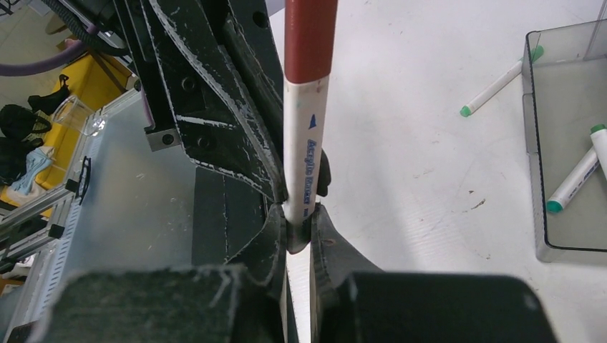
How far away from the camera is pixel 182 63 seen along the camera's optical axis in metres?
0.14

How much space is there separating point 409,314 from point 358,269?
45mm

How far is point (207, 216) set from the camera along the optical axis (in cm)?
49.3

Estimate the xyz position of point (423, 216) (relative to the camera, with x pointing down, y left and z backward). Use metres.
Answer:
(0.047, -0.134, -0.345)

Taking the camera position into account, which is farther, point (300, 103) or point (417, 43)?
point (417, 43)

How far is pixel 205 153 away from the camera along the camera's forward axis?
15.5cm

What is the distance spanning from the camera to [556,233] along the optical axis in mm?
284

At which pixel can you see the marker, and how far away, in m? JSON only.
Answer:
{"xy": [306, 136], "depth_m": 0.092}

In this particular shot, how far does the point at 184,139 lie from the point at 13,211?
96.1cm

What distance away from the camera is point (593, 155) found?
0.965 ft

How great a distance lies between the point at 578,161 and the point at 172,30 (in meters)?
0.38

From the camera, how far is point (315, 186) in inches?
4.35

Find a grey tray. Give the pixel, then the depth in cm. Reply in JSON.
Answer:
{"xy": [573, 215], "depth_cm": 28.5}

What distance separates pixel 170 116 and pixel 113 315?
154mm

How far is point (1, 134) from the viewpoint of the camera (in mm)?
2056

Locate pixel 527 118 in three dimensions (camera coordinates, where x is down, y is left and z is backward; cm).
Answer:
(-6.0, -23.7, -32.4)

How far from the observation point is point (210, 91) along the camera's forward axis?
14.5 cm

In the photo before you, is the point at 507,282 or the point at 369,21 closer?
the point at 507,282

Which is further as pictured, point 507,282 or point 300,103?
point 300,103
